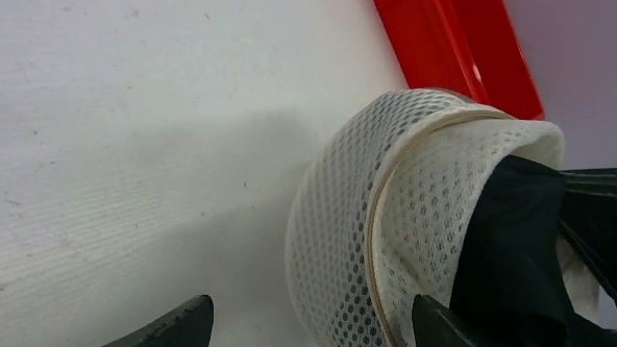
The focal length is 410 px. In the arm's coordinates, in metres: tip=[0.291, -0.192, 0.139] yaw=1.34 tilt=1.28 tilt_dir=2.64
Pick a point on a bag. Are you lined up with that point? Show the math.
Bag: pixel (339, 261)
Going straight down, the gripper lands at: (171, 326)
Gap right in the image ≈ 0.014 m
Gap up in the image ≈ 0.018 m
Image right, in the arm's axes = (cos(yaw), sin(yaw)) = (cos(1.34), sin(1.34)) = (0.229, 0.973)
Image up, in the arm's axes = (-sin(yaw), cos(yaw)) = (-0.973, 0.229)
Move = gap right × image right + gap up × image up = 0.014 × (0.229, 0.973) + 0.018 × (-0.973, 0.229) = (-0.014, 0.018) m
Goal = tip + move = (0.291, -0.192) + (-0.014, 0.018) = (0.277, -0.174) m
Length of the move = √((-0.014)² + 0.018²) = 0.023 m
Lined up (within 0.02 m)? 0.023 ≥ 0.02, so no
